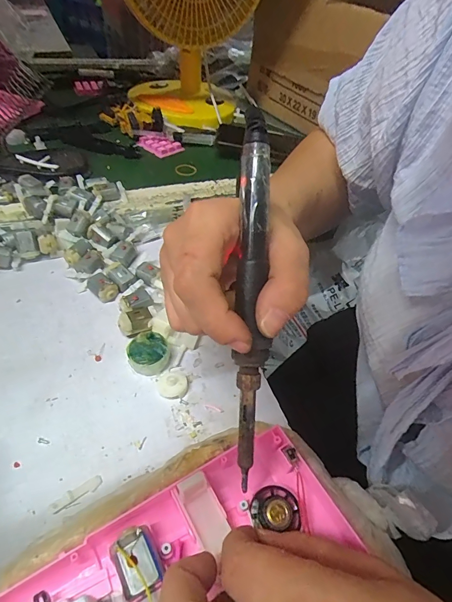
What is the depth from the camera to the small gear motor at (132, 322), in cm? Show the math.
Edge pixels: (118, 318), (151, 318)
Real size parallel to the image plane ~ 2.9 cm
Size in pixels = 151 - 118 = 33 px
Focal length ~ 360 px
Distance = focal length * real size / size in pixels = 360 * 2.9 / 33 = 31.6 cm
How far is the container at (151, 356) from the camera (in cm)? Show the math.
Edge pixels: (148, 331), (148, 376)
Real size parallel to the image plane ~ 3.7 cm
Size in pixels = 376 - 331 = 45 px
Distance = focal length * real size / size in pixels = 360 * 3.7 / 45 = 29.6 cm
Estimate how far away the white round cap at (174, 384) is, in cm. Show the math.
Edge pixels: (155, 384), (189, 384)
Real size parallel to the image plane ~ 2.6 cm
Size in pixels = 189 - 155 = 34 px
Distance = focal length * real size / size in pixels = 360 * 2.6 / 34 = 27.5 cm
